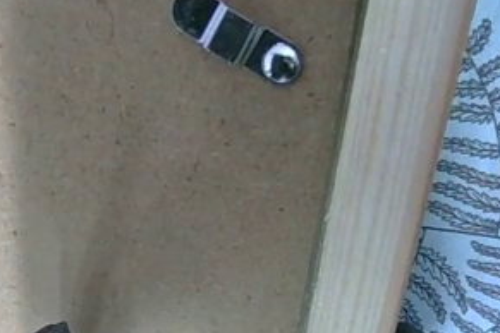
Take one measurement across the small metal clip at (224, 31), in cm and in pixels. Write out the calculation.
Real span ≈ 2.4 cm
Opposite edges: (174, 1), (298, 75)
Span in pixels = √((298 − 174)² + (75 − 1)²) = 144 px
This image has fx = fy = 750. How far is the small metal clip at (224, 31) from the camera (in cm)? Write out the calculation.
Depth = focal length × real span / span in pixels = 750 × 2.4 / 144 = 12.5 cm
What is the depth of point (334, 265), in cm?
13.7
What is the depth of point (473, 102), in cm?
12.9
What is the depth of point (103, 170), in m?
0.142
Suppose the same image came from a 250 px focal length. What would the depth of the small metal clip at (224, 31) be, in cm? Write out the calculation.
Depth = focal length × real span / span in pixels = 250 × 2.4 / 144 = 4.2 cm
